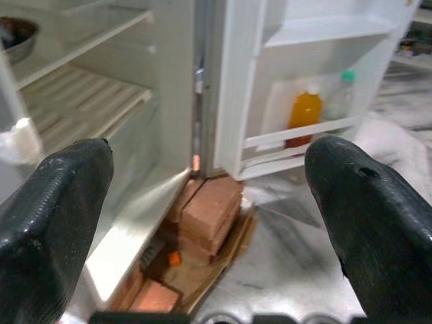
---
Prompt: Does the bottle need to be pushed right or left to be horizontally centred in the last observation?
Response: Left

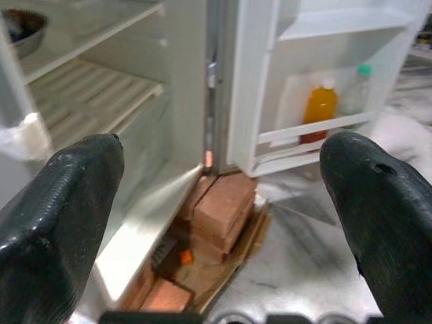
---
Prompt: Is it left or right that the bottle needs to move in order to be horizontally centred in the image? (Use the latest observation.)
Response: Left

